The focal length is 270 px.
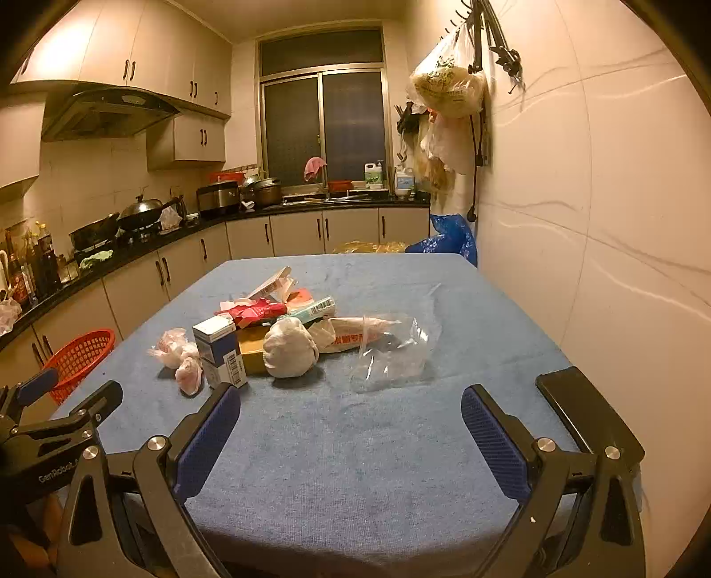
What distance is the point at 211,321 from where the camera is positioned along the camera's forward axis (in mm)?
258

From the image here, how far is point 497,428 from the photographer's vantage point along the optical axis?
0.074m

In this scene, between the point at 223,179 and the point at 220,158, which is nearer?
the point at 223,179

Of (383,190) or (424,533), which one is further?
(383,190)

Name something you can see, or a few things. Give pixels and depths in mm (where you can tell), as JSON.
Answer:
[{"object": "white wad", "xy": [289, 347], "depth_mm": 270}, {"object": "clear plastic bag", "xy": [391, 354]}, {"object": "red mesh basket", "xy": [80, 360]}, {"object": "upright white carton", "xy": [220, 354], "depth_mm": 247}]

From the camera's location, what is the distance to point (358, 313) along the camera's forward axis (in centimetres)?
43.2

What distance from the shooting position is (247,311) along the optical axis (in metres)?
0.315

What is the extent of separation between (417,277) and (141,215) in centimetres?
151.2

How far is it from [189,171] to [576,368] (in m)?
2.694

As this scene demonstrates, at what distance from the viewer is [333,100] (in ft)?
6.057

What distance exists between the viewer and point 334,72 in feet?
5.601

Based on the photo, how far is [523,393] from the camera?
0.241 meters

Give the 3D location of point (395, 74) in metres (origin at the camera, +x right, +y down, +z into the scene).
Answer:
(0.386, -1.973, 1.657)

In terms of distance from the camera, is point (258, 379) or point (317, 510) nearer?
point (317, 510)

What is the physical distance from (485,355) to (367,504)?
0.237 meters

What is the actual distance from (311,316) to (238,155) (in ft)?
7.780

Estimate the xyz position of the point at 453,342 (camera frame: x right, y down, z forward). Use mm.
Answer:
(138, 48, 343)

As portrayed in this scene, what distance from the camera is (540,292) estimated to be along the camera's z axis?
50.6cm
